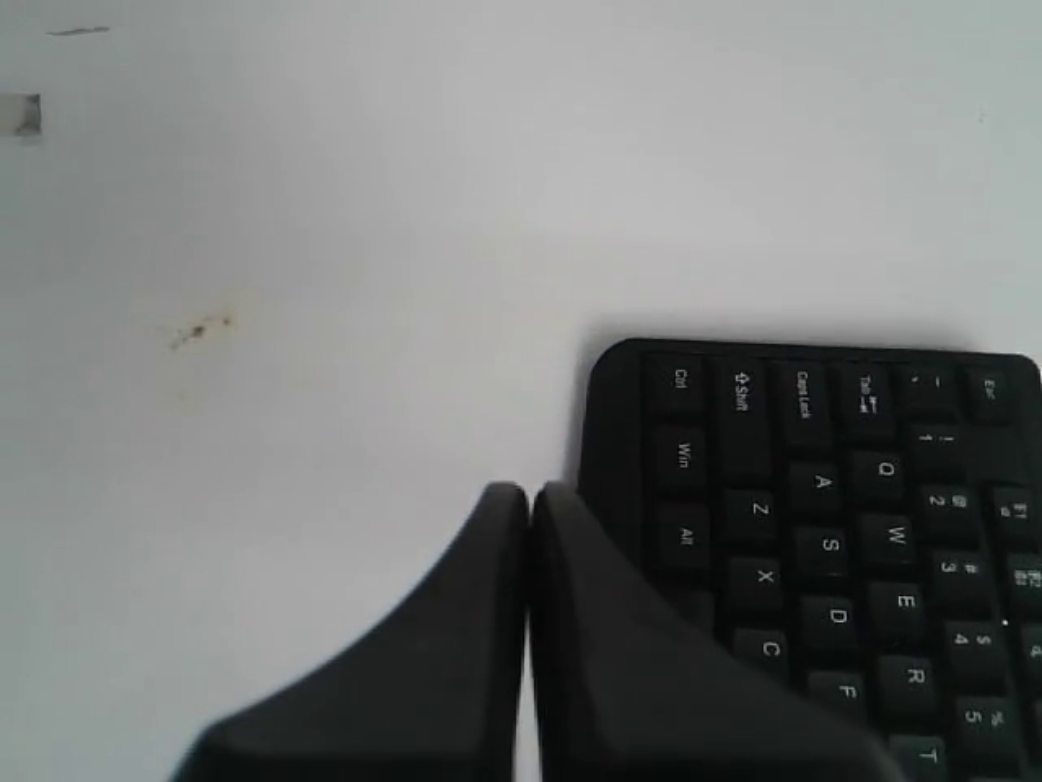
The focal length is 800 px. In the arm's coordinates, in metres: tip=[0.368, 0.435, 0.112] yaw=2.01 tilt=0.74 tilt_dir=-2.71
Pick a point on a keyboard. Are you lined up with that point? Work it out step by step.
Keyboard: at (826, 504)
Where the gripper would land if it went straight down: (509, 631)
Gap right in the image ≈ 0.090 m
Gap up in the image ≈ 0.035 m
Image right, in the arm's axes = (cos(yaw), sin(yaw)) = (cos(2.01), sin(2.01)) = (-0.425, 0.905)
Image up, in the arm's axes = (-sin(yaw), cos(yaw)) = (-0.905, -0.425)
Move = gap right × image right + gap up × image up = 0.090 × (-0.425, 0.905) + 0.035 × (-0.905, -0.425) = (-0.070, 0.067) m
New position = tip + move = (0.368, 0.435) + (-0.070, 0.067) = (0.298, 0.502) m
Distance to move = √((-0.070)² + 0.067²) = 0.097 m
Lined up (within 0.02 m)? 0.097 ≥ 0.02, so no
